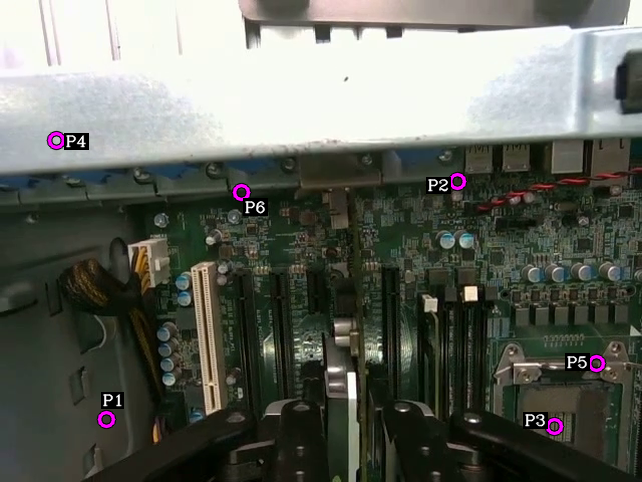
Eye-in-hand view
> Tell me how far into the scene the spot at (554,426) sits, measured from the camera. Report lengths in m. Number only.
0.223
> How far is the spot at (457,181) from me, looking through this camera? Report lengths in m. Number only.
0.205
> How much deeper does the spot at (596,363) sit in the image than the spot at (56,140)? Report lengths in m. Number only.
0.150
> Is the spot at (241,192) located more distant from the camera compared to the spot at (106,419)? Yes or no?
no
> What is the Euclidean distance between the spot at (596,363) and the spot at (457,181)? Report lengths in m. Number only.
0.128
